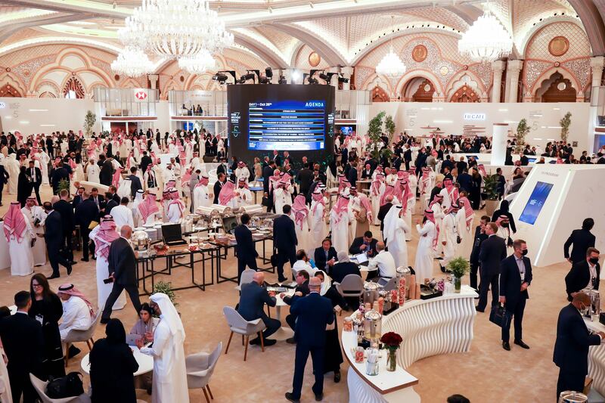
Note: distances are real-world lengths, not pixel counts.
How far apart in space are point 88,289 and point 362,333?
5077mm

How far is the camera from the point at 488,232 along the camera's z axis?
7.36m

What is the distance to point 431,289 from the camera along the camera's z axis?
6.46 m

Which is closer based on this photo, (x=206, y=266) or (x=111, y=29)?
(x=206, y=266)

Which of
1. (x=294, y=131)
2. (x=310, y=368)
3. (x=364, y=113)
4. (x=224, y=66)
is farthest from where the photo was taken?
(x=224, y=66)

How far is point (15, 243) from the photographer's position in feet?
29.5

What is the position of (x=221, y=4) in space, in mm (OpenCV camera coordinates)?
(-3248, -7887, 22281)

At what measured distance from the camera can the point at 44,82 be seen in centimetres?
3142

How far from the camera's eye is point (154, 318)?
486cm

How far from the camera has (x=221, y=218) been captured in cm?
971

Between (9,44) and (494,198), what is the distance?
2684 centimetres

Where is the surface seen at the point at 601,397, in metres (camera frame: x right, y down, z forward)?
(2.85, 1.87, 5.31)

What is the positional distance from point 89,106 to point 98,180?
12885 millimetres

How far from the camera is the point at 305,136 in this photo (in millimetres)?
17922

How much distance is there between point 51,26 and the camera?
29.5 metres

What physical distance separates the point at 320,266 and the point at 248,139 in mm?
10905

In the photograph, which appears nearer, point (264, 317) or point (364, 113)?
point (264, 317)

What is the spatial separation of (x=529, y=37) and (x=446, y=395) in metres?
20.1

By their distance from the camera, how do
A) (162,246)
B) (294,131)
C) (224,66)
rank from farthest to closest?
(224,66), (294,131), (162,246)

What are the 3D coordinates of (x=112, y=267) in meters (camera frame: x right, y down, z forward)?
(-2.40, 0.83, 7.03)

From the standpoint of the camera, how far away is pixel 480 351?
21.6 ft

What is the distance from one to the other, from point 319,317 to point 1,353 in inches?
106

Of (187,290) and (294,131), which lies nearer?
(187,290)
